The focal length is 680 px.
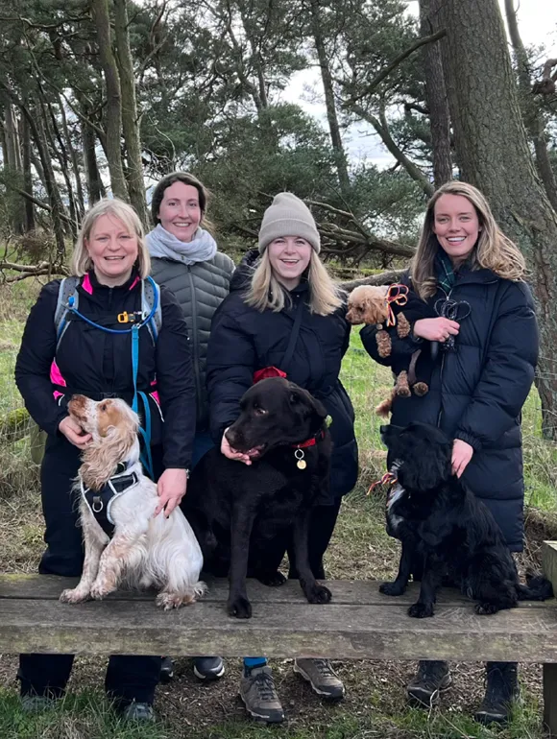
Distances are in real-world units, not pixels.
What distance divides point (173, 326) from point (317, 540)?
49.7 inches

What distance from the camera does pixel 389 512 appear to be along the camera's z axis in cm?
287

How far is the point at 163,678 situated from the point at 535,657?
178 cm

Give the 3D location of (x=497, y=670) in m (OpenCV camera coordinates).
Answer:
(0.97, 1.33, 2.99)

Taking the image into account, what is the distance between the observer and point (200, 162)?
12234 mm

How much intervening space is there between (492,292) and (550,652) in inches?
58.1

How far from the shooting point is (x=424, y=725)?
2867mm

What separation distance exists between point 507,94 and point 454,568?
14.5 ft

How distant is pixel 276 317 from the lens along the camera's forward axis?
301 centimetres

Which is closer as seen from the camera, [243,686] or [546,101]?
[243,686]

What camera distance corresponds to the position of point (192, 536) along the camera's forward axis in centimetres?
289

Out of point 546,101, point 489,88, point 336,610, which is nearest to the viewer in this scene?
point 336,610

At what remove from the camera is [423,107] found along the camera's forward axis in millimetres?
13797

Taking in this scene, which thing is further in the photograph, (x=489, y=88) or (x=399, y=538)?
(x=489, y=88)

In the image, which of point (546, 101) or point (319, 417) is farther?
point (546, 101)

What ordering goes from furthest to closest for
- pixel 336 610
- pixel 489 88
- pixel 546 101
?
pixel 546 101 > pixel 489 88 > pixel 336 610

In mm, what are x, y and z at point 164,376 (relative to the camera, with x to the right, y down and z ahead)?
(-481, 30, 2855)

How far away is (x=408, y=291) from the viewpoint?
3.21m

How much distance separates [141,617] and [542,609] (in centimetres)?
164

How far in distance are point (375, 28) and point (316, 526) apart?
11.6 metres

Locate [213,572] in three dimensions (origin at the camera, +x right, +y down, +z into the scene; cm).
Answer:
(-30, 94, 314)

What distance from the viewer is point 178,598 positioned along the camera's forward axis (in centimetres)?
275

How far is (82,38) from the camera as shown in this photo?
1166 centimetres
